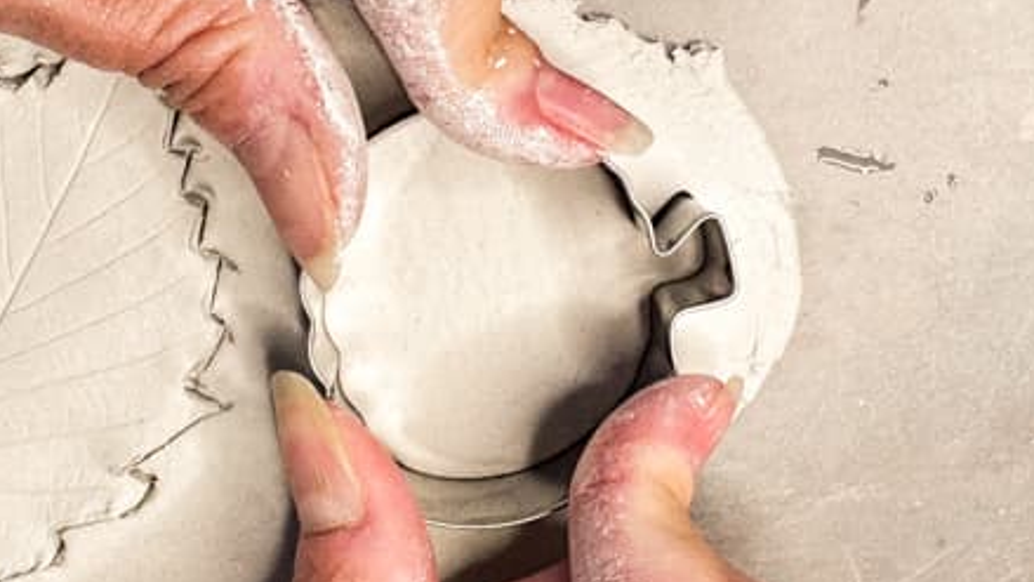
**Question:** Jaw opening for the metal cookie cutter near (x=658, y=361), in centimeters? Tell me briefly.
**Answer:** 6.2 centimeters, roughly.

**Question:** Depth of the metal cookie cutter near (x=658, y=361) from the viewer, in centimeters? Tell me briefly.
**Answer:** Estimated at 31.6 centimeters.

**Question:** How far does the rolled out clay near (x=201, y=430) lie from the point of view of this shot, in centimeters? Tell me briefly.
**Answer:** Somewhere near 31.7 centimeters.

